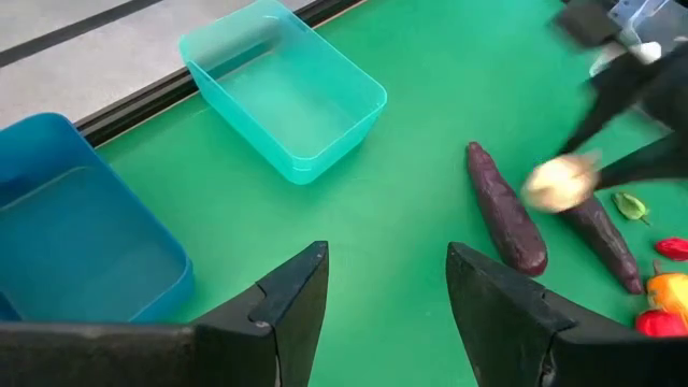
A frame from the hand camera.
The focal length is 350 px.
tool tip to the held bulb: 0.226 meters.
